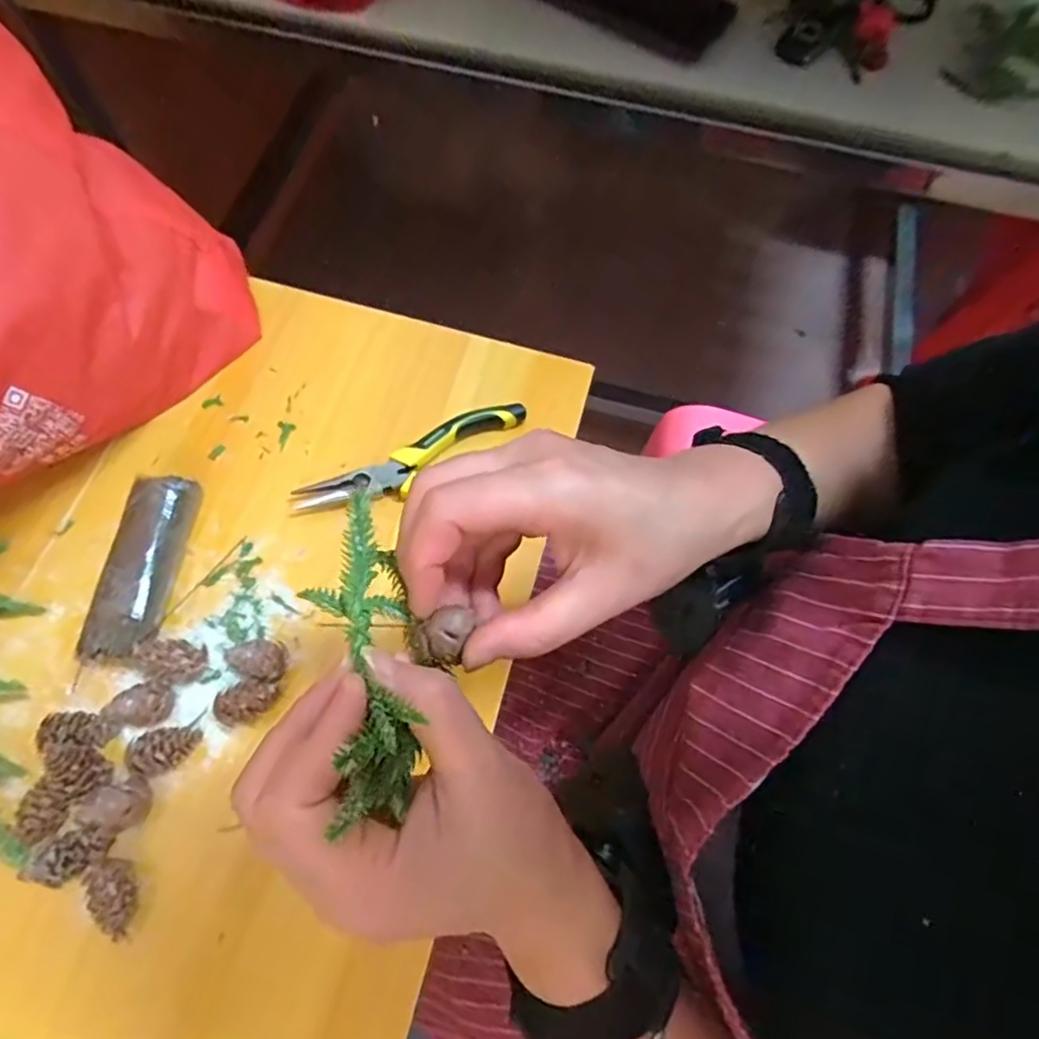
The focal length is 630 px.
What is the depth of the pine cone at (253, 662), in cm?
36.0
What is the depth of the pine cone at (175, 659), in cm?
35.2
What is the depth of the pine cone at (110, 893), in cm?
31.3
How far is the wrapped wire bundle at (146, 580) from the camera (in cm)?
37.5
